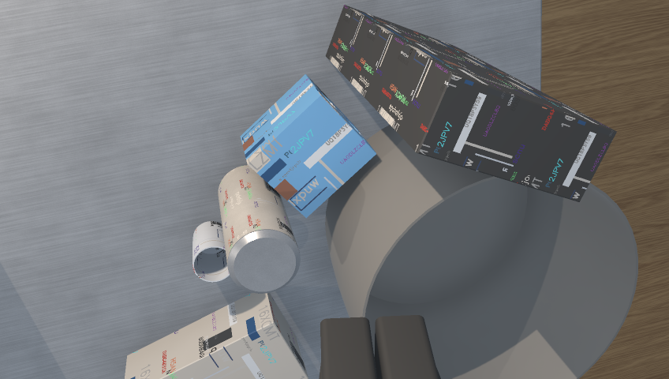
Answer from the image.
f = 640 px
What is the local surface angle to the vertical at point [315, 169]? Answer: 90 degrees
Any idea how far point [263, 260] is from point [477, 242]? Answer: 11.0 inches
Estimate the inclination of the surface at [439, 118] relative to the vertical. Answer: 90 degrees
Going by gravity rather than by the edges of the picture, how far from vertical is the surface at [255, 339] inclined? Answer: 90 degrees
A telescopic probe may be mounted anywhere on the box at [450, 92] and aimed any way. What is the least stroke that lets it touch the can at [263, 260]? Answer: 4.4 inches
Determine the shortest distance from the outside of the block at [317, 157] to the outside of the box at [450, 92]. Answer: 0.9 inches
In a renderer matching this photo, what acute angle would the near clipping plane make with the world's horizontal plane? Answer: 27 degrees
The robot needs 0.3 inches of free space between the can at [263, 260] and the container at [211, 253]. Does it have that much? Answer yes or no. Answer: yes
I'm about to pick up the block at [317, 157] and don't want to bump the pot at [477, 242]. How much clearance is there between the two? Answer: 0.4 inches
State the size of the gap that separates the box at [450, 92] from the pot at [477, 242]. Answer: 0.4 inches
